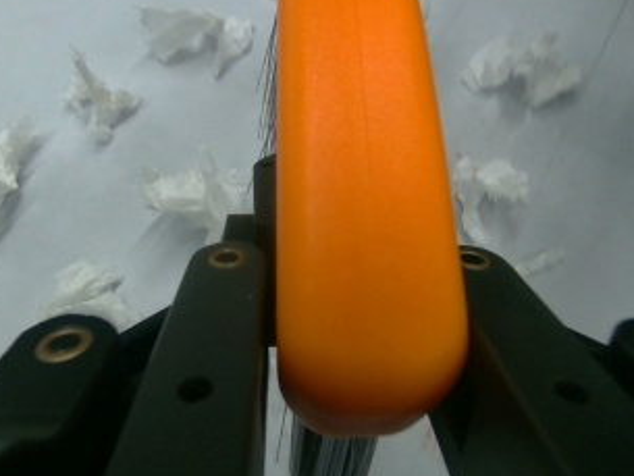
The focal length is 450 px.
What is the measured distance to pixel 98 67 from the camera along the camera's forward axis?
252 millimetres

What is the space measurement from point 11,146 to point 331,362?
21.8cm

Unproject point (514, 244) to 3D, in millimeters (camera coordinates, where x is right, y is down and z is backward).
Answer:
(98, 3, -230)

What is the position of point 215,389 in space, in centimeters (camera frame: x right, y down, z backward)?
(-1.3, 1.9, -5.6)

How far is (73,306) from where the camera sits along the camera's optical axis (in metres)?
0.193

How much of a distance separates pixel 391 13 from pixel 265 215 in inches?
1.85

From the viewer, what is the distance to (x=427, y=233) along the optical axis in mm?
73

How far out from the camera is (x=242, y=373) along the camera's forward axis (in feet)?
0.191

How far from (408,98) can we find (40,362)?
72 mm

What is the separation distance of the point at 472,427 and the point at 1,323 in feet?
0.655

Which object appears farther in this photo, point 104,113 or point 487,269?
point 104,113

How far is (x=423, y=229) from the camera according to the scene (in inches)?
2.88

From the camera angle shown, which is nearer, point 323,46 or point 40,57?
point 323,46

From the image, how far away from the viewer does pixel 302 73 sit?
0.266 ft

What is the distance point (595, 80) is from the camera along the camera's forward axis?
0.287m

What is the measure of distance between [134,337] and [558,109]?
280 millimetres

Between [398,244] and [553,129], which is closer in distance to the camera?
[398,244]

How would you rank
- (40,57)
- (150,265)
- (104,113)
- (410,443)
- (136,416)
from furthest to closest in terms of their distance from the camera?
(40,57) → (104,113) → (150,265) → (410,443) → (136,416)

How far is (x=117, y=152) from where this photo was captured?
0.750 feet

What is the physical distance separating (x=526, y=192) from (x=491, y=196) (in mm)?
41

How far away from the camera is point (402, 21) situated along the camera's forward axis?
8.7 cm

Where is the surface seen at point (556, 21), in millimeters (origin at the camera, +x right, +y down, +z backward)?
(159, -145, -307)

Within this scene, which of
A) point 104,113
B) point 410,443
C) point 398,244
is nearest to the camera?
point 398,244
